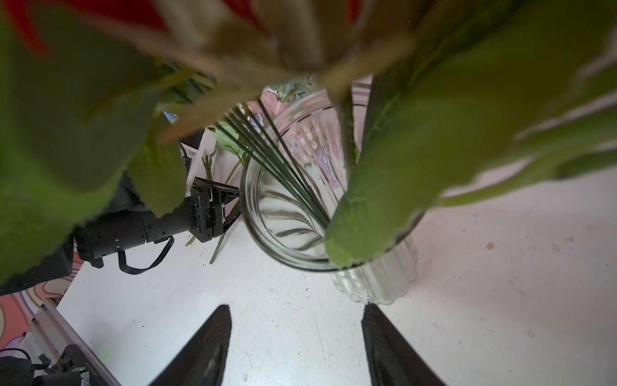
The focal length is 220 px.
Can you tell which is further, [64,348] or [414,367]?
[64,348]

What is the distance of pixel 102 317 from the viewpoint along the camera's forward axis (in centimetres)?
42.9

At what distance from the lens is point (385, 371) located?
0.258 ft

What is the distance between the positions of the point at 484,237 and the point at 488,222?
0.018m

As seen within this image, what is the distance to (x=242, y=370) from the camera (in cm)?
28.3

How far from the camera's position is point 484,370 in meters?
0.199

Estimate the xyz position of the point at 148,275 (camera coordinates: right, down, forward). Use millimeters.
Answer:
(-293, 155, 429)

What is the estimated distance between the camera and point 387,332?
7.4 cm

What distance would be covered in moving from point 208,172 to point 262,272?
0.266 meters

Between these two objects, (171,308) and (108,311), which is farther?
(108,311)

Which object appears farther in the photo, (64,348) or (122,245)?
(64,348)

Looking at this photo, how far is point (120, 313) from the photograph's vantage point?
41.5 centimetres

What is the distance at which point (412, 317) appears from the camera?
237 millimetres

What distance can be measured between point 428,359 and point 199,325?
0.311 meters

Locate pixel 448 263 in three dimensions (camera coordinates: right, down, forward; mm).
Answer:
(174, 76, 245)

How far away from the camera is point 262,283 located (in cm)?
32.5

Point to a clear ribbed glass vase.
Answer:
(373, 280)

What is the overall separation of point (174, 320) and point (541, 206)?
0.519 metres
